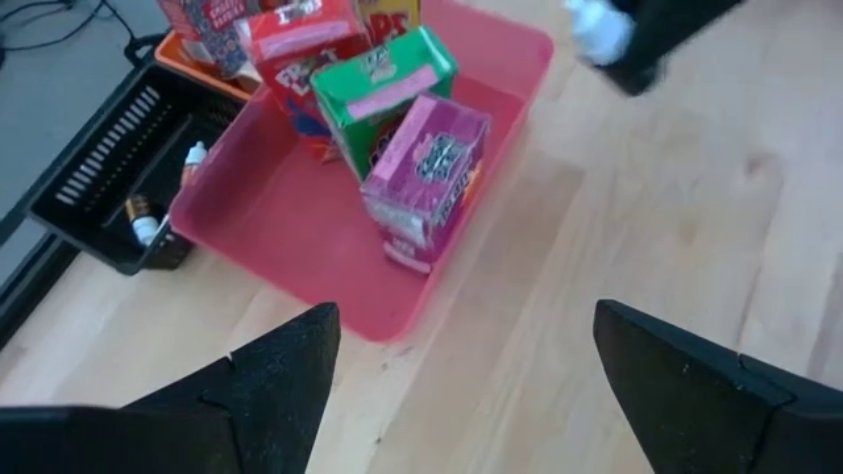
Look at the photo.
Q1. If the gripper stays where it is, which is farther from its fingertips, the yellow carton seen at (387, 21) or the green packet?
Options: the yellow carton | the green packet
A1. the yellow carton

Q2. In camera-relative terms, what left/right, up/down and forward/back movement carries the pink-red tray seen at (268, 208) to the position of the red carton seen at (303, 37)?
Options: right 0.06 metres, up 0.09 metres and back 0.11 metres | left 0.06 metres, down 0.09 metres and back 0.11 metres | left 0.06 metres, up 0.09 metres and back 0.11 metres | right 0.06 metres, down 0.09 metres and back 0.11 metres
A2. right 0.06 metres, up 0.09 metres and back 0.11 metres

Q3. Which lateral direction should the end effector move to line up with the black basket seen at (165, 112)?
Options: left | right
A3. left

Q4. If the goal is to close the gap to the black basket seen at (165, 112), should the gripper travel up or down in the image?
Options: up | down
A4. up

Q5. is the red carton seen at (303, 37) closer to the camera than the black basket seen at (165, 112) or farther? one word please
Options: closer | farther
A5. closer

